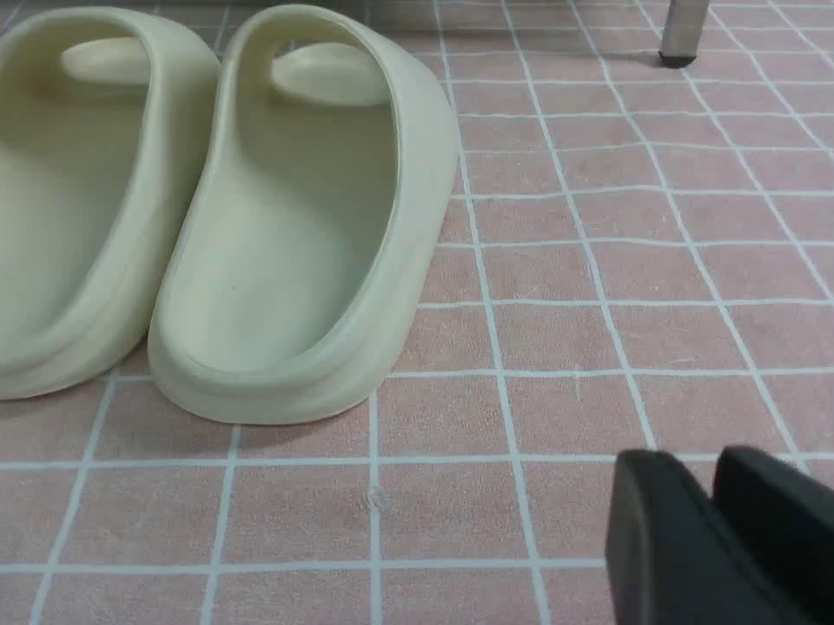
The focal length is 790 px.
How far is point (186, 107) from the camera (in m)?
0.349
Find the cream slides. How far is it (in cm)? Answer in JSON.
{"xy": [290, 243], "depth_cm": 33.4}
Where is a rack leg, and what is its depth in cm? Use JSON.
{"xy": [678, 35], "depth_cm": 48.4}
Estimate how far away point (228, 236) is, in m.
0.333
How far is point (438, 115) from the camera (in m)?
0.335
